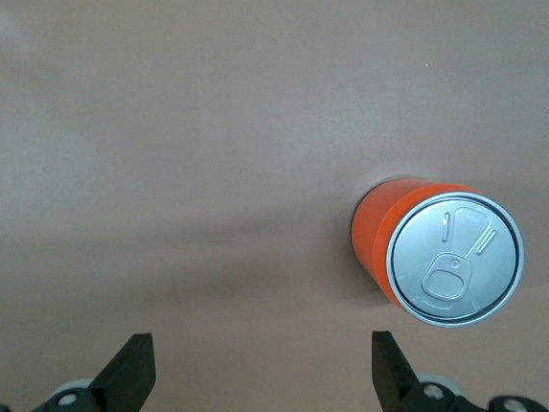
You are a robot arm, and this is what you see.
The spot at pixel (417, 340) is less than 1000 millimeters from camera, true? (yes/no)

Yes.

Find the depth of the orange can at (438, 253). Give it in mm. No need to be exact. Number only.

435

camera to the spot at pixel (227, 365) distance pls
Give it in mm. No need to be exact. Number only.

682

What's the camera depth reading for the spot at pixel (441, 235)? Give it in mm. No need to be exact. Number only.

432

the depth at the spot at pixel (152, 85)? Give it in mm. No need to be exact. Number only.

636

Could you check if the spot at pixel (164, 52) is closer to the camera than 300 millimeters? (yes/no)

No.

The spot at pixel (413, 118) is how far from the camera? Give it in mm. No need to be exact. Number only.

618

